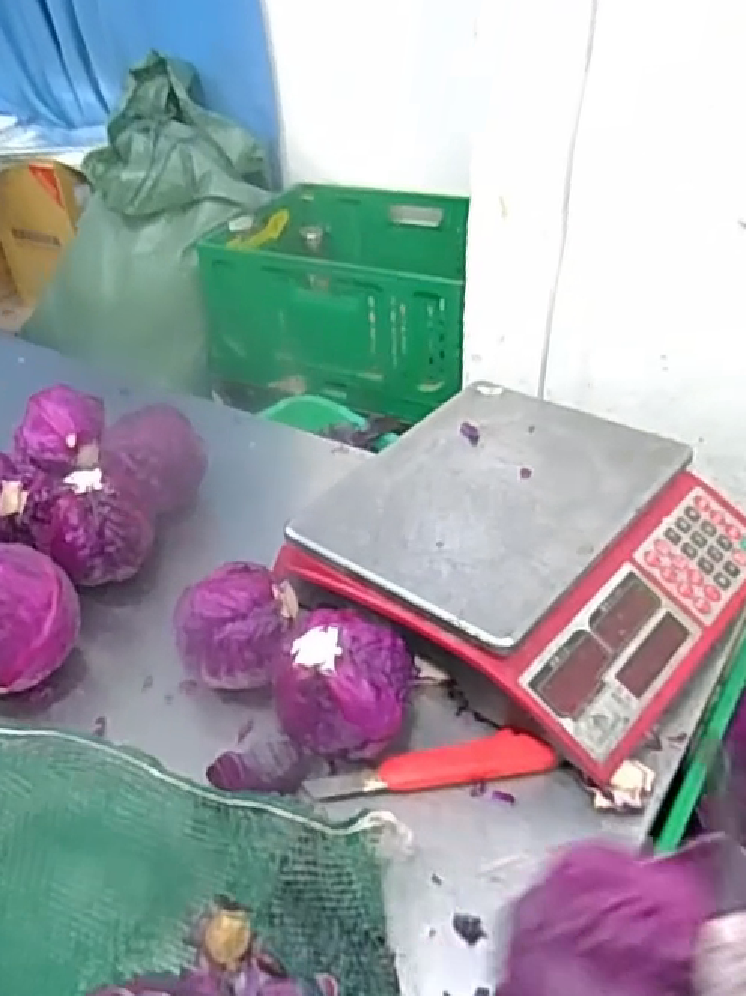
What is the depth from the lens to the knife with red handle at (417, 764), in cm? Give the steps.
Opposite edges: (305, 787), (551, 746)
True size across the view ~ 18.3 cm
Apparent size = sqrt((551 - 305)**2 + (787 - 746)**2) = 249 px
Focal length ~ 840 px
Depth = focal length * true size / apparent size = 840 * 18.3 / 249 = 61.7 cm
